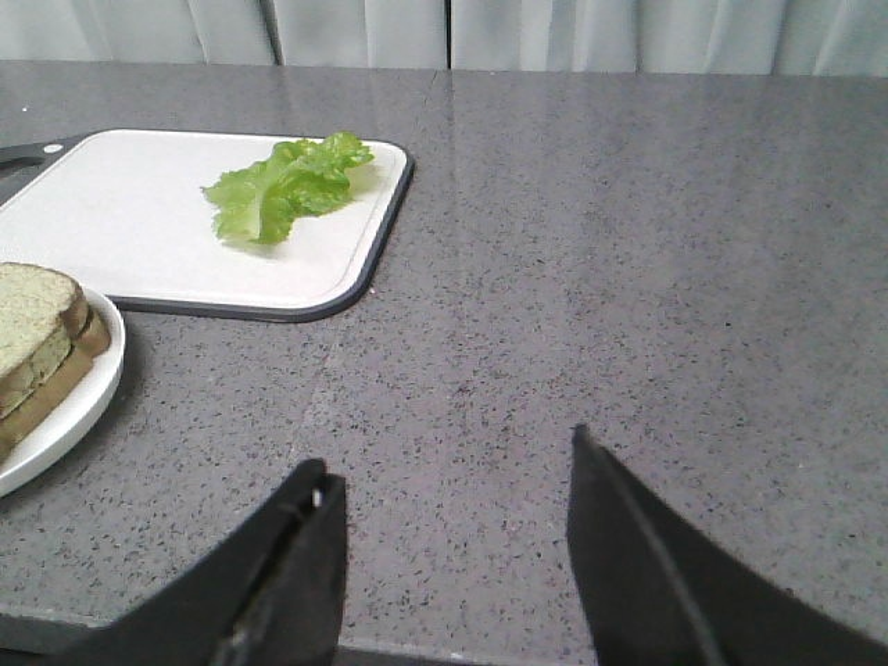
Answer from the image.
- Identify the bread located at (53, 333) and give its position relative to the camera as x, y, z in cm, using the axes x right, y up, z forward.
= -20.7, -0.9, 36.9
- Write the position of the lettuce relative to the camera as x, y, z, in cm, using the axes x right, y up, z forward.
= -10.7, 10.4, 52.5
